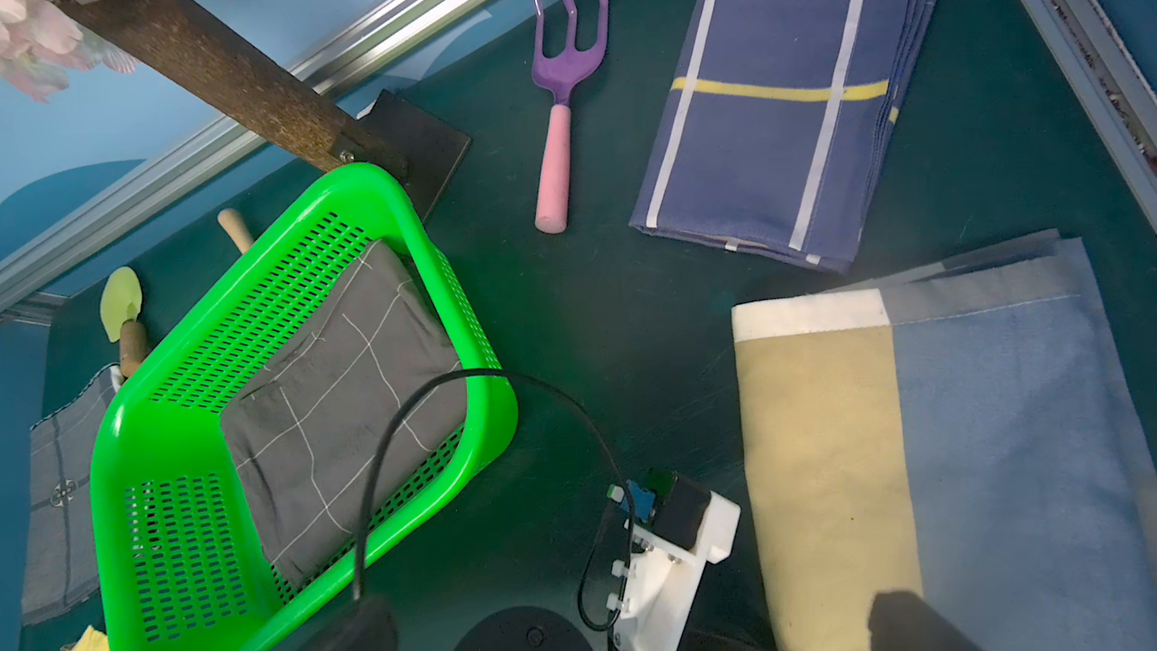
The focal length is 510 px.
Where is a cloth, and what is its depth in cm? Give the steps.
Location: (811, 17)
Endpoints: (680, 58), (893, 123)
Size in the image = √((893 − 680)² + (123 − 58)²) = 223 px
Real size ≈ 16.4 cm
Depth = focal length × real size ÷ size in the image = 510 × 16.4 ÷ 223 = 37.5 cm
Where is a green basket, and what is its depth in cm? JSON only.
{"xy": [204, 605], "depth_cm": 43.7}
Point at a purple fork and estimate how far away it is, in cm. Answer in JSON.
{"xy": [558, 71], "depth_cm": 45.1}
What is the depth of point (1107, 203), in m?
0.29
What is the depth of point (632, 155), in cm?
41.4
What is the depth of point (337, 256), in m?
0.45
